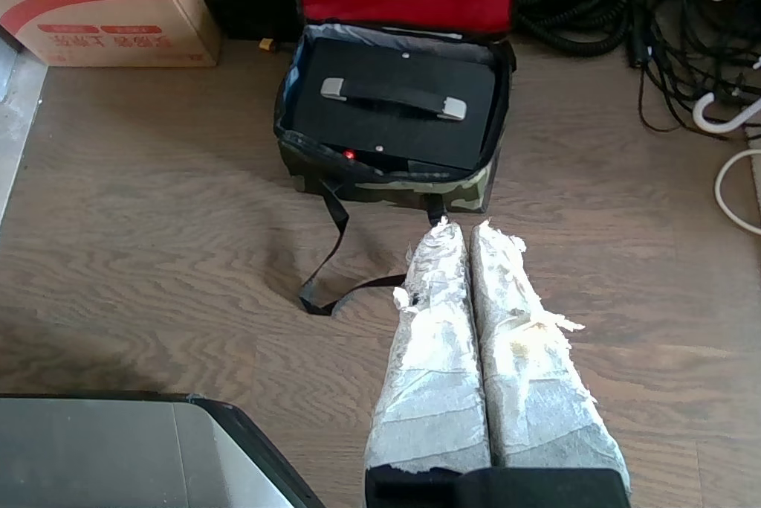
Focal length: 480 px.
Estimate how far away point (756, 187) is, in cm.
74.4
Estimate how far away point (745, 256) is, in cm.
71.8
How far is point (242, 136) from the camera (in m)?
0.796
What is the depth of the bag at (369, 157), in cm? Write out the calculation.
True size ≈ 28.6 cm
Opposite edges: (282, 157), (497, 157)
Size in pixels = 497 - 282 = 215 px
Depth = focal length * true size / size in pixels = 480 * 28.6 / 215 = 63.9 cm
